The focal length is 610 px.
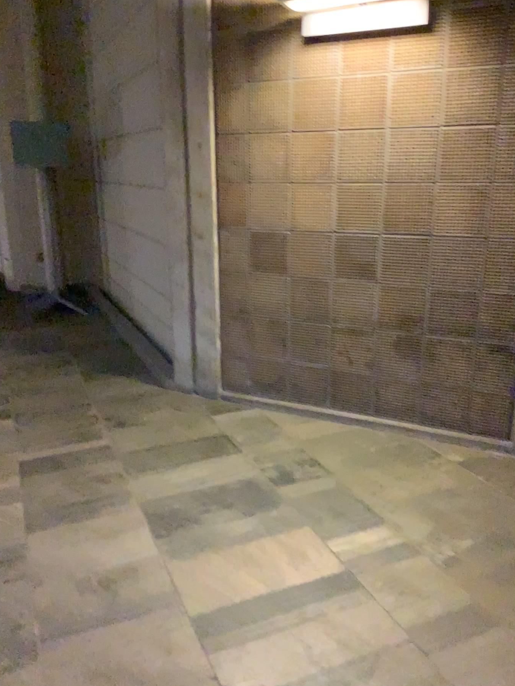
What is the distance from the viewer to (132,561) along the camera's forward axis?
2253 millimetres

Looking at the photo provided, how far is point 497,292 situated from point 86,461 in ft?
7.08

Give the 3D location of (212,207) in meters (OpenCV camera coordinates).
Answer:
(-0.26, -0.78, 3.46)

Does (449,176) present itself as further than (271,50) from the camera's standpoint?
No

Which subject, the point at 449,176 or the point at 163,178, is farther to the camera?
the point at 163,178

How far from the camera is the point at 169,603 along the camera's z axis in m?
2.02

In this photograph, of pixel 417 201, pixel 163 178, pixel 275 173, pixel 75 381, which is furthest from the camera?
pixel 163 178

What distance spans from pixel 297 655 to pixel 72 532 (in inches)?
42.2

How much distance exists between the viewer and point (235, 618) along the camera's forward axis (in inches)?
77.1

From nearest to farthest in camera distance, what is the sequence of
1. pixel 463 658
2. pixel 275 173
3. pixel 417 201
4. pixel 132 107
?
pixel 463 658 < pixel 417 201 < pixel 275 173 < pixel 132 107

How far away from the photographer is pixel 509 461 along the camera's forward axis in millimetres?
2970

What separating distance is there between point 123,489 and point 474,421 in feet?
5.84

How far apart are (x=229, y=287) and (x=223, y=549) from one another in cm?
167

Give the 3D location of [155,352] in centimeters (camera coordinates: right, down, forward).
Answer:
(-74, 7, 440)

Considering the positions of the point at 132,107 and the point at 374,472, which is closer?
the point at 374,472

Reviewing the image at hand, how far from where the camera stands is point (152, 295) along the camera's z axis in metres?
4.74

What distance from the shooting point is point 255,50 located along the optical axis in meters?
3.13

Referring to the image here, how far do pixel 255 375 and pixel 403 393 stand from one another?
35.2 inches

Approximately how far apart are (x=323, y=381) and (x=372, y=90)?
1.55 metres

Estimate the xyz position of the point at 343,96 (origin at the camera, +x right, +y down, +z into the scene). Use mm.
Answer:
(426, -1224, 2993)

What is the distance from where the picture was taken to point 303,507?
261 centimetres

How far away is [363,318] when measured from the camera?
3.25m

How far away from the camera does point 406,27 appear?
2762 millimetres
